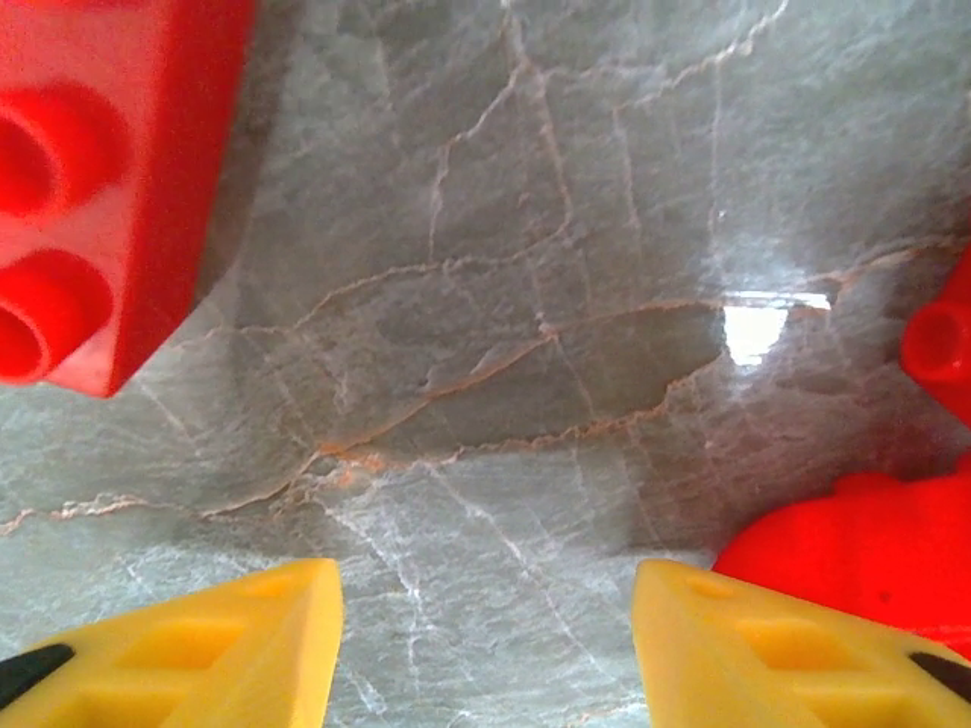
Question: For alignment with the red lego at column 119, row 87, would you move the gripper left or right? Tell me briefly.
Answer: It's left for the red lego at column 119, row 87.

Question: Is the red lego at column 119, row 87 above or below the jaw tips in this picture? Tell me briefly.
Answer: The red lego at column 119, row 87 appears above the jaw tips in the picture.

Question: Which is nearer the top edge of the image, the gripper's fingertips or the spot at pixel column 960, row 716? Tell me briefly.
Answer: The gripper's fingertips are nearer the top of the image than the spot at pixel column 960, row 716.

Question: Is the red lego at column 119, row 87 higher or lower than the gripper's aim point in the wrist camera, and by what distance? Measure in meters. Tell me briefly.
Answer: 0.071 meters up in the wrist view.

